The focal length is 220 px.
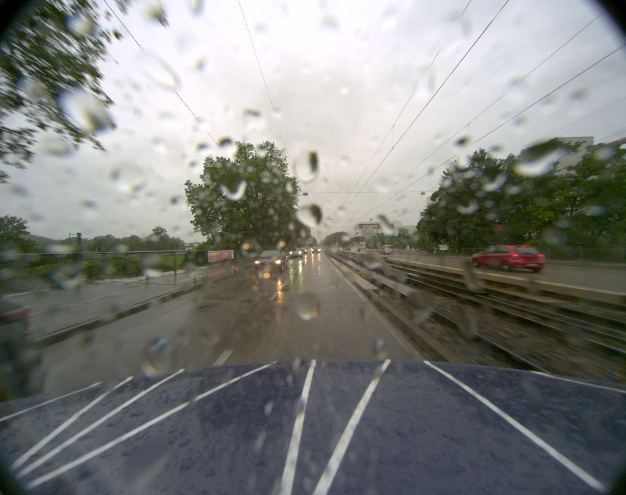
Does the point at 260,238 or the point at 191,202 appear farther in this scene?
the point at 260,238

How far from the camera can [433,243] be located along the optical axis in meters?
74.0

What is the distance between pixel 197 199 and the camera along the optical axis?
26029mm

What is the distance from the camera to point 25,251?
43003 millimetres

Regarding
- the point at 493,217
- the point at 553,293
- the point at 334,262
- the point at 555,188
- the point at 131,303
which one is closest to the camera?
the point at 131,303

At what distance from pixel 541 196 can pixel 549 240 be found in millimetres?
8241

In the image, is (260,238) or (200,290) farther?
(260,238)

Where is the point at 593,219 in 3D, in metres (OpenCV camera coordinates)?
(29.02, -3.21, 22.81)

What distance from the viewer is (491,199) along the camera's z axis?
31.0 m

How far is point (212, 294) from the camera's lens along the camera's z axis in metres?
7.87

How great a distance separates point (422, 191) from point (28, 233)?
71.4 meters

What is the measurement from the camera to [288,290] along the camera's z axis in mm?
8116

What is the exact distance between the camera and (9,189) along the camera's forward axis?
241 inches

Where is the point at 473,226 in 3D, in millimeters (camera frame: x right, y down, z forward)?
(21704, -3140, 30068)

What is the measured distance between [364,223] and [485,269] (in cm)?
5860

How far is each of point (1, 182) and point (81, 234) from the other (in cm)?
4101

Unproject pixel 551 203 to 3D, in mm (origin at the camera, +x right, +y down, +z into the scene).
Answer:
(25748, -4967, 23802)

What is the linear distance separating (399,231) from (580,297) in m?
55.0

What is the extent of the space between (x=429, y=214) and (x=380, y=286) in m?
35.9

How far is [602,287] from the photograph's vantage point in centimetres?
791

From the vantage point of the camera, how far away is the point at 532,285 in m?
7.95

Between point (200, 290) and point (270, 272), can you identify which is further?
point (270, 272)

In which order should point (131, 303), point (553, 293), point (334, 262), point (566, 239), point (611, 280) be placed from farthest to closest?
point (566, 239) → point (334, 262) → point (611, 280) → point (553, 293) → point (131, 303)
